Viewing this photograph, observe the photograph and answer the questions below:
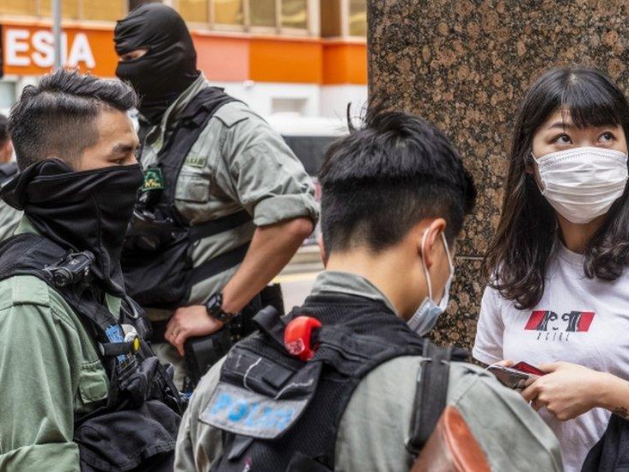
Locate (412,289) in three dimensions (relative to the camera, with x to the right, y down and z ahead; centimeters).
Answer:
(17, 9, 210)

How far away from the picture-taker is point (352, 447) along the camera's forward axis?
6.35 feet

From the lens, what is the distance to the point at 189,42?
198 inches

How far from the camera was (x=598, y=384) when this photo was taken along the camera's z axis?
2.67 metres

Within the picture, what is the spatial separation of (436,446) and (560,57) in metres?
2.63

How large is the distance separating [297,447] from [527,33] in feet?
8.66

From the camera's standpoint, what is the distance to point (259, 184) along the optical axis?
4.60 m

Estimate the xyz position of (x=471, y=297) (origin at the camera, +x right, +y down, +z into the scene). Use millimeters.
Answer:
(549, 217, 4348)

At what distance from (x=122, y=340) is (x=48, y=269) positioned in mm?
264

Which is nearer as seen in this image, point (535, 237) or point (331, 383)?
point (331, 383)

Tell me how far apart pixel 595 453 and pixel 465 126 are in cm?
182

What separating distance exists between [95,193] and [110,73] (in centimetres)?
2724

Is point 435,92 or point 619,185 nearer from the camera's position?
point 619,185

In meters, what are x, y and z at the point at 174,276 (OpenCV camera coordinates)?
(-0.52, 0.15, 4.67)

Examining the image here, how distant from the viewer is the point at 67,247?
319 centimetres

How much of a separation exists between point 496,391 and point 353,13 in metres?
34.2

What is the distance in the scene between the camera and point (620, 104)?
301cm

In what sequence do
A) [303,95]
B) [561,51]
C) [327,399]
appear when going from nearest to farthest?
[327,399]
[561,51]
[303,95]

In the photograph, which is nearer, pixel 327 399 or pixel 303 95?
pixel 327 399

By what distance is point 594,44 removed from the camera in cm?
409

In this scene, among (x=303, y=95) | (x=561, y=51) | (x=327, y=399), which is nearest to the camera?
(x=327, y=399)

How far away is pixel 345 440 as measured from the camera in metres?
1.94

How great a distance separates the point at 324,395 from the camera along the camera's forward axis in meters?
1.96
